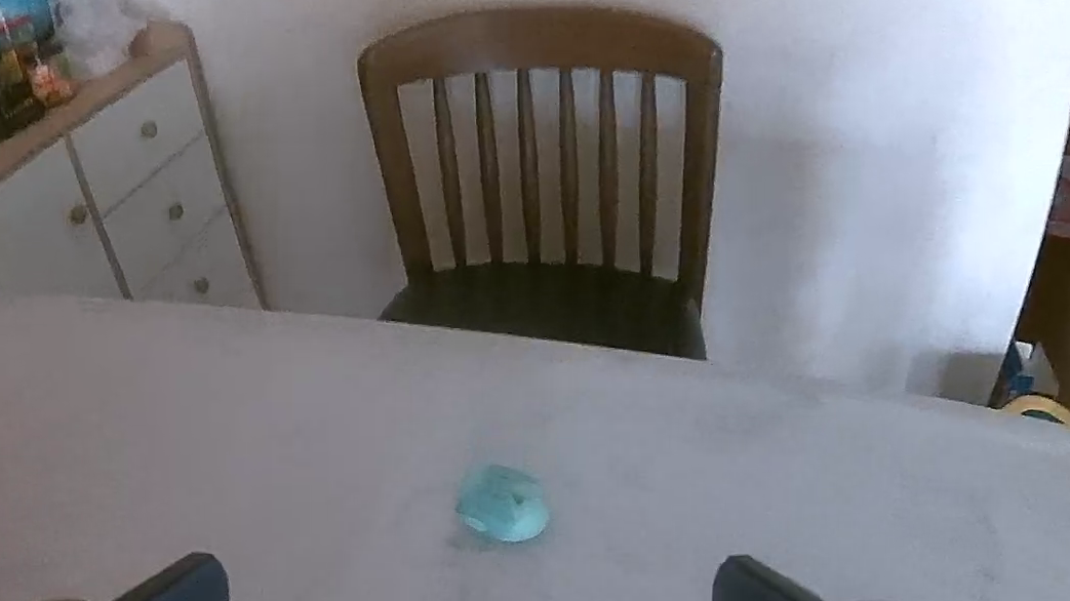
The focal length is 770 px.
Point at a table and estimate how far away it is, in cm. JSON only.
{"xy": [183, 424], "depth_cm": 37.9}
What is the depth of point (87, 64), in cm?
91.9
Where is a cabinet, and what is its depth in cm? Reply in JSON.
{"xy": [102, 176], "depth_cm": 88.5}
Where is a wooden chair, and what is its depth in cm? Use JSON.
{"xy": [544, 176], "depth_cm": 98.7}
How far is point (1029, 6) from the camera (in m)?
0.689
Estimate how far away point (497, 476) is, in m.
0.302
